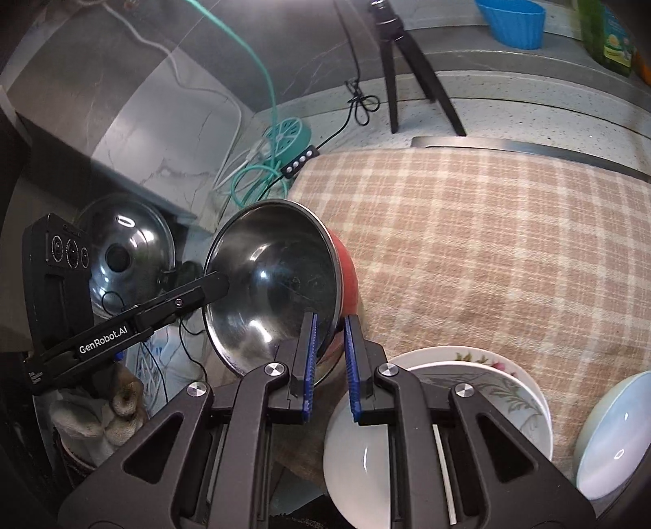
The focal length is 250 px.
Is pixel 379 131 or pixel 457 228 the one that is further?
pixel 379 131

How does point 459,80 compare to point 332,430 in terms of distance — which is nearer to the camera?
point 332,430

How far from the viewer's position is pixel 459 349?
165 mm

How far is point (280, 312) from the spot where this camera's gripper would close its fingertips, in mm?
52

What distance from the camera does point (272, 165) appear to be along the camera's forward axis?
1.419 ft

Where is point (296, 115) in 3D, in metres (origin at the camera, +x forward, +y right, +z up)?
(0.486, -0.068, 0.312)

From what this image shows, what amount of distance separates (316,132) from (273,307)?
1.284 ft

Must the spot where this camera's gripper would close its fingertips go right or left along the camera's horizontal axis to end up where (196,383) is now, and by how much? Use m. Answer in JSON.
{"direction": "left", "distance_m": 0.044}

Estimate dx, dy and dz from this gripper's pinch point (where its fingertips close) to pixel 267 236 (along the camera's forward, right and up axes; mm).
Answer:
(43, -42, 52)

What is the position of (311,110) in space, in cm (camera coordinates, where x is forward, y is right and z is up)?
(46.1, -3.3, 30.8)

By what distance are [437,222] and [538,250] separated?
0.361 feet

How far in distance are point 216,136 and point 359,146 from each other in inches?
12.91

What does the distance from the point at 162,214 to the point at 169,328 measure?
29.5 cm

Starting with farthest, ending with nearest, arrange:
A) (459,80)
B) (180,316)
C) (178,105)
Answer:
(178,105) > (459,80) > (180,316)

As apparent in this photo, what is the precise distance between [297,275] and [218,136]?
0.474 m

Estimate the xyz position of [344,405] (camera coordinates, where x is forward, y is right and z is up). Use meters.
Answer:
(0.194, 0.015, -0.130)

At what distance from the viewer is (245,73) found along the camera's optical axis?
40.3cm

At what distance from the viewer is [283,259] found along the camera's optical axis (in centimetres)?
17.3

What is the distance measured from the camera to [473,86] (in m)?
0.265

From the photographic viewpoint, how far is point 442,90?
0.762 ft

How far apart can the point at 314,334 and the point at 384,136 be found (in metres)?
0.350

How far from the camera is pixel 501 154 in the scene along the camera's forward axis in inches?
8.61

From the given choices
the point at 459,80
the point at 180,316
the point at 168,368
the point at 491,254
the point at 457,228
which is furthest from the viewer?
the point at 168,368

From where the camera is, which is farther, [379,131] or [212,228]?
[212,228]

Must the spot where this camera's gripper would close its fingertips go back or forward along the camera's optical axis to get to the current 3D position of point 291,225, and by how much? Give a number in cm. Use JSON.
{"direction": "forward", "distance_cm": 3.1}

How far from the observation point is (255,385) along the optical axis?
6.9cm

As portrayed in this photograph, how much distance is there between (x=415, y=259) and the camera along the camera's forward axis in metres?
0.235
